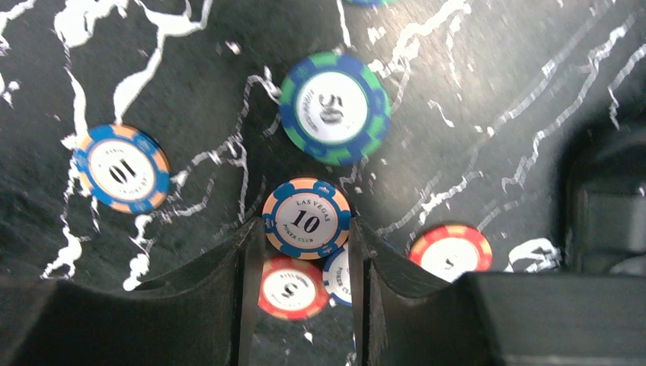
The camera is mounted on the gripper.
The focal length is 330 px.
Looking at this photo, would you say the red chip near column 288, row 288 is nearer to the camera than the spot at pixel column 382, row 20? no
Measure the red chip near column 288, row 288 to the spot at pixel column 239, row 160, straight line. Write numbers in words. seven centimetres
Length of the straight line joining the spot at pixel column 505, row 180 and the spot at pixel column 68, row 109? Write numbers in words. nineteen centimetres
